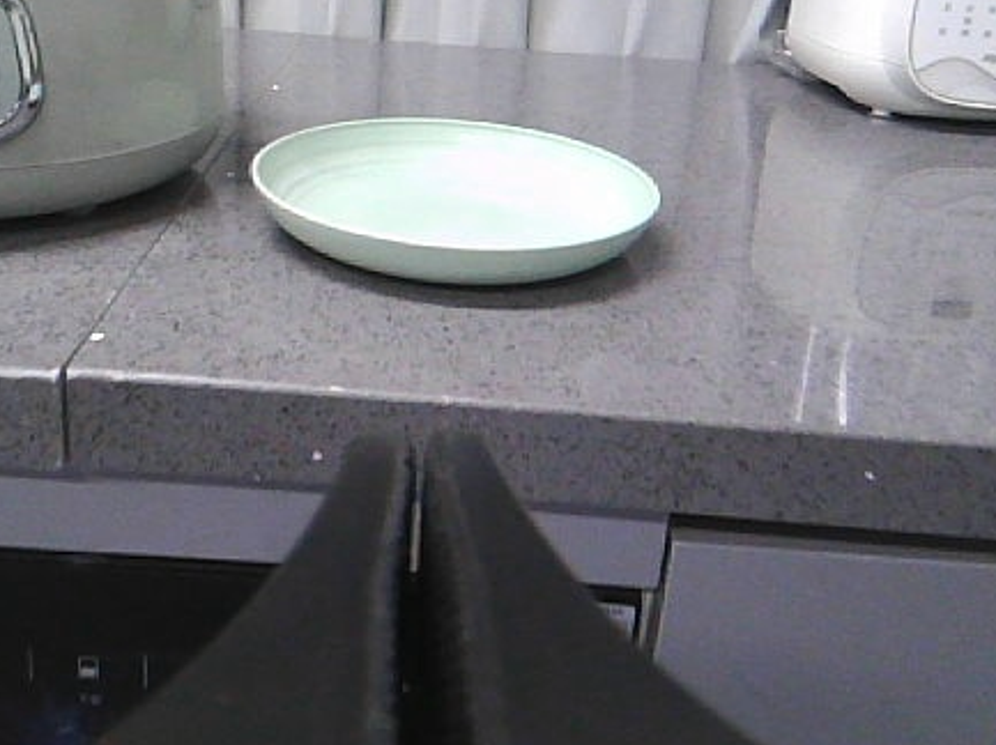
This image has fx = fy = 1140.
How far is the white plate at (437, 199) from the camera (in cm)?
54.3
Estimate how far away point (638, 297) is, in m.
0.498
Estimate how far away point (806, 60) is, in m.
0.890
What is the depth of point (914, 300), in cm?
51.9
